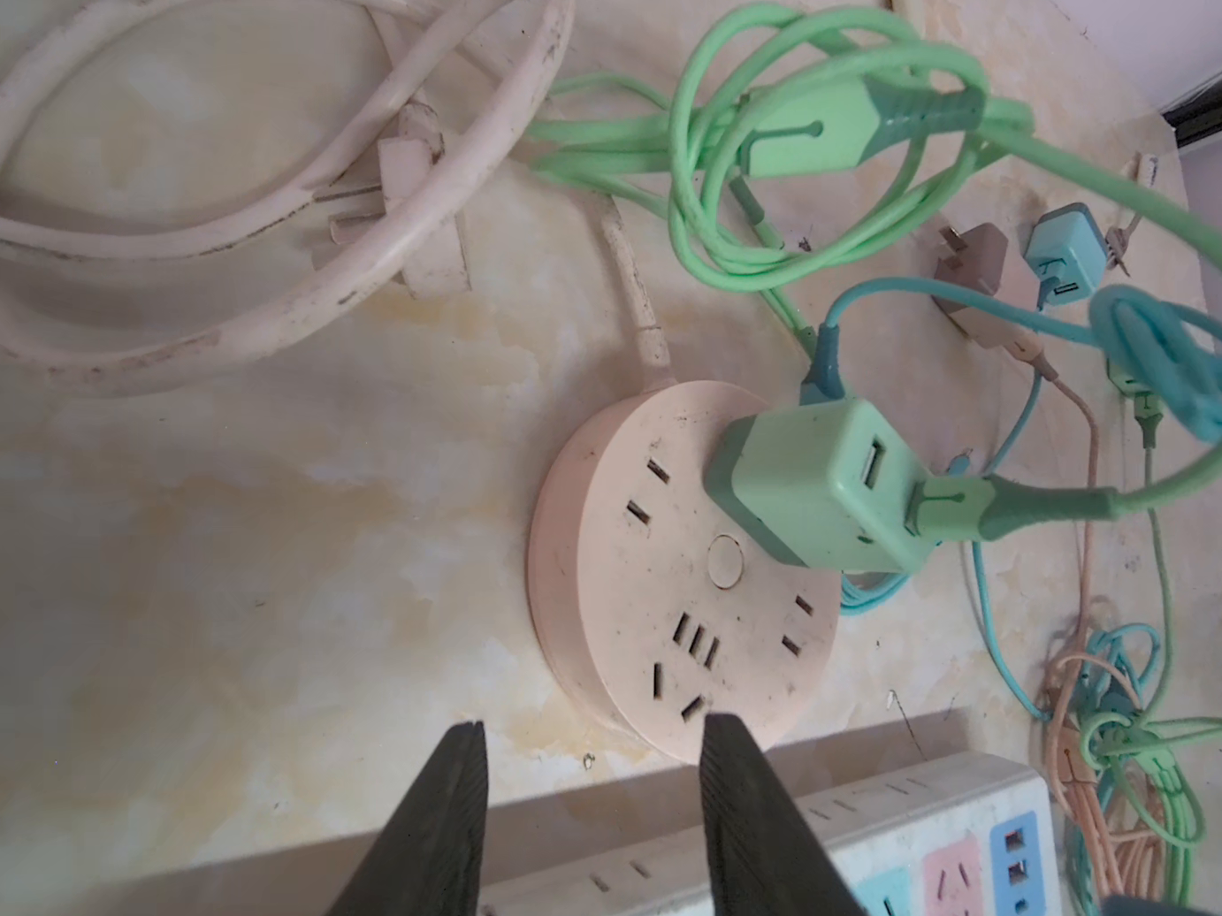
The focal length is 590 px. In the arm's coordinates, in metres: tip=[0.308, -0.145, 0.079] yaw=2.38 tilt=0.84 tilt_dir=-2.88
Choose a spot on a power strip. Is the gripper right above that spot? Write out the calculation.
Power strip: at (879, 830)
Where the gripper would land: (446, 684)
Offset right in the picture: about 0.134 m
Offset up in the picture: about -0.049 m
Picture right, in the arm's axes = (cos(yaw), sin(yaw)) = (cos(2.38), sin(2.38)) = (-0.724, 0.690)
Picture up, in the arm's axes = (-sin(yaw), cos(yaw)) = (-0.690, -0.724)
Move = offset right * picture right + offset up * picture up = 0.134 * (-0.724, 0.690) + (-0.049) * (-0.690, -0.724) = (-0.063, 0.128) m
Goal = tip + move = (0.308, -0.145) + (-0.063, 0.128) = (0.245, -0.017) m
Length of the move = sqrt((-0.063)^2 + 0.128^2) = 0.143 m
Lined up (within 0.02 m)? 0.143 >= 0.02, so no
